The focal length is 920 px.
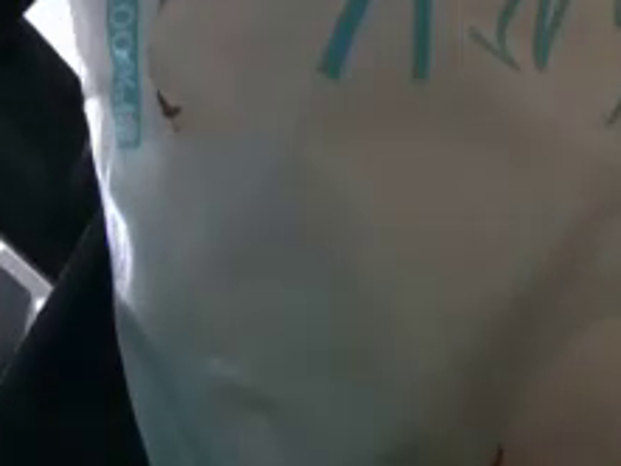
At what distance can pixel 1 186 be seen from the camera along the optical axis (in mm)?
243

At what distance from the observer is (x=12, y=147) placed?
242 mm

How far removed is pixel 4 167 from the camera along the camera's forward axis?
242mm

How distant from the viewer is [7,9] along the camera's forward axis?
0.24 m

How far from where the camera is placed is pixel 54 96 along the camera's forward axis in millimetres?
254
